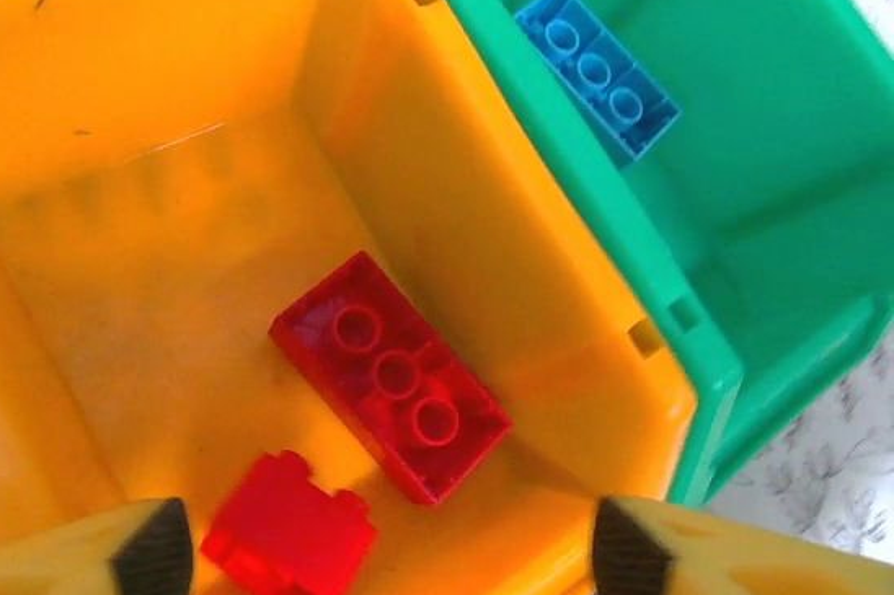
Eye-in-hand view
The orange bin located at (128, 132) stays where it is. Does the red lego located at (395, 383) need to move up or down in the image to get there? up
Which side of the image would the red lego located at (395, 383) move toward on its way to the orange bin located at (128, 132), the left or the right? left
